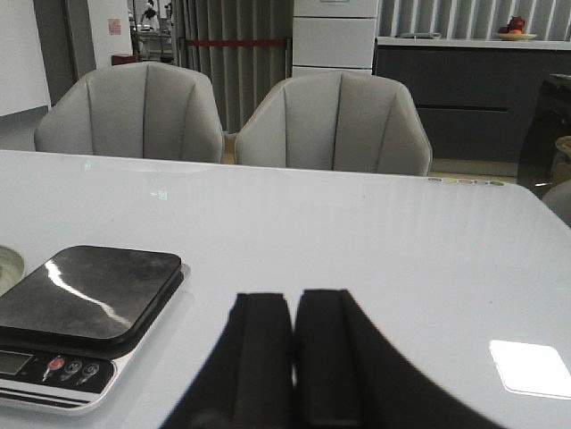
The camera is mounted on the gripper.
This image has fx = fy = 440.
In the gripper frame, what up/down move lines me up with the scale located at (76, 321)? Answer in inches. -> Shift 5.9 in down.
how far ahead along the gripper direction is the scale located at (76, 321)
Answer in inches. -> That'd be 8.4 in.
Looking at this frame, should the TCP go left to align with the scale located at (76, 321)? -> Yes.
